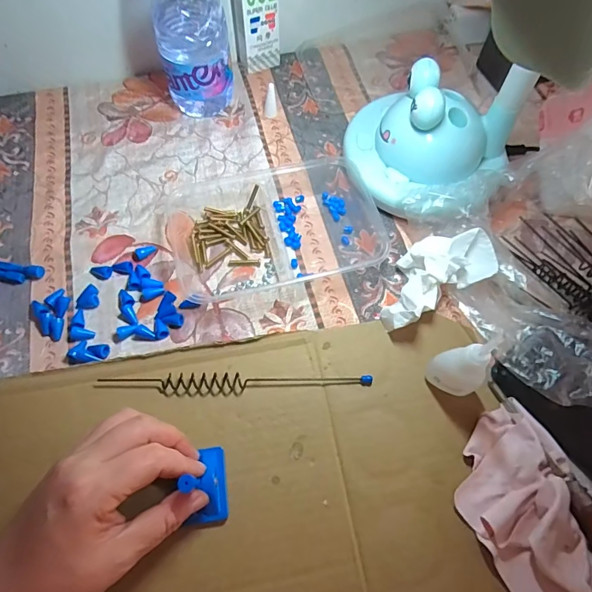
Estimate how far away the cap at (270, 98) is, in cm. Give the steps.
Endpoints: (270, 82), (270, 119)
True size ≈ 3.6 cm
Apparent size = 119 − 82 = 37 px
Focal length ≈ 440 px
Distance from the camera = focal length × true size ÷ apparent size = 440 × 3.6 ÷ 37 = 42.8 cm
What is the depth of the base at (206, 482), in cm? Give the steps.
Endpoints: (199, 449), (204, 525)
True size ≈ 4.7 cm
Apparent size = √((204 − 199)² + (525 − 449)²) = 76 px
Distance from the camera = focal length × true size ÷ apparent size = 440 × 4.7 ÷ 76 = 27.2 cm
